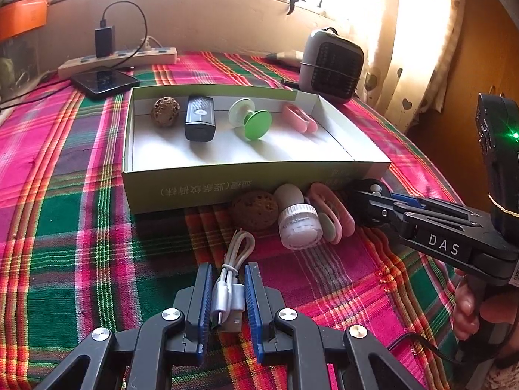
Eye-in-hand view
Now find how far the brown bumpy ball @ [165, 111] is from the flat open box @ [243, 185].
(A) 115 millimeters (B) 79 millimeters
A

open gripper how much for the black gadget?
(A) 27 millimeters (B) 42 millimeters
A

